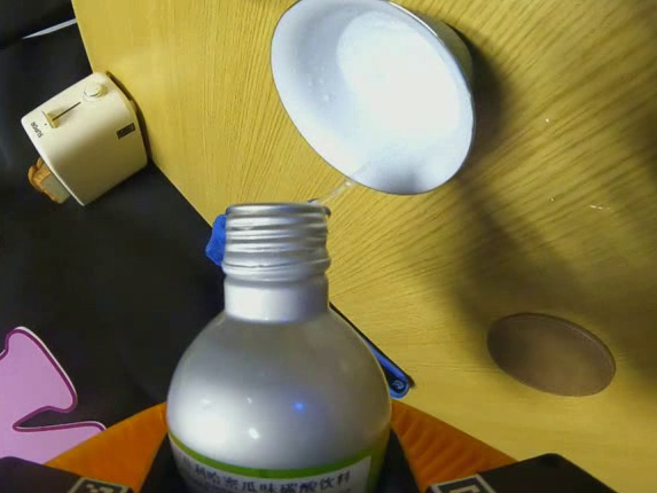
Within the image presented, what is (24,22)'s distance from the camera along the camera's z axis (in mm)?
333

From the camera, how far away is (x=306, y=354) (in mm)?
85

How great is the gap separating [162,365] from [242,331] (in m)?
0.402

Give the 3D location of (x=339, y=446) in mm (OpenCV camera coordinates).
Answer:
(5, 56, 78)

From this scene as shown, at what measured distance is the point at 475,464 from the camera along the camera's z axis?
8.4cm

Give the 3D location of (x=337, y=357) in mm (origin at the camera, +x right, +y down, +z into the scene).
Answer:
(3, 31, 88)

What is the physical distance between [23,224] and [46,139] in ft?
0.568

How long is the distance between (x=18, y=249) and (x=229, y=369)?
0.529 meters

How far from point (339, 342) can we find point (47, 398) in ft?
1.456

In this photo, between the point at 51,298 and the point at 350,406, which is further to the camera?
the point at 51,298

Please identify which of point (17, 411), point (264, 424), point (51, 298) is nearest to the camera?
point (264, 424)

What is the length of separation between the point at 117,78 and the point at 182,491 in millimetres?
473

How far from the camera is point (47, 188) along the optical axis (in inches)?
16.42

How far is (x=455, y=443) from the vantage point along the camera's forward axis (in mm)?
97

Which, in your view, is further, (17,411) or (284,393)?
(17,411)

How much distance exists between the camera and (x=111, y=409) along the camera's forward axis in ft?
1.157

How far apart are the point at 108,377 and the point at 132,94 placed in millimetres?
401

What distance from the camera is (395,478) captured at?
0.086 metres

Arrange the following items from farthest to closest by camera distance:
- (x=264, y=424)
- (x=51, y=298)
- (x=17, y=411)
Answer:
(x=51, y=298)
(x=17, y=411)
(x=264, y=424)

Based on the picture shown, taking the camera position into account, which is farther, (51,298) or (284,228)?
(51,298)

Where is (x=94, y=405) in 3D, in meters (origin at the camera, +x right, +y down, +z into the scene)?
(-0.279, 0.230, 0.345)

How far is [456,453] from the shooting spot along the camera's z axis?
0.091 metres

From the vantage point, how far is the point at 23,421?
0.921 ft
